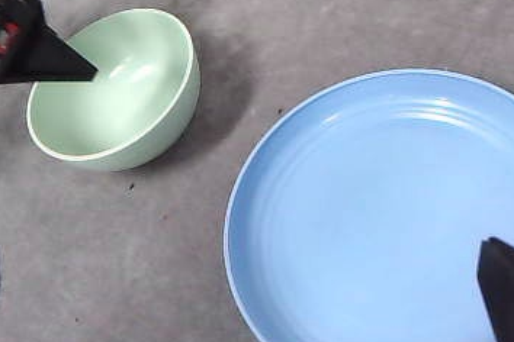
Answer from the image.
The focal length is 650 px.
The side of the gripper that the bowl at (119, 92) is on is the left.
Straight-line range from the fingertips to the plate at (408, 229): 0.275m.
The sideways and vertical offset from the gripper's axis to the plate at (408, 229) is 0.098m to the right and 0.132m down.
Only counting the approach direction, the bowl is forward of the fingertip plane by 0.391m.
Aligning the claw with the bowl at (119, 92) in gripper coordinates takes 0.095m to the left and 0.110m down.
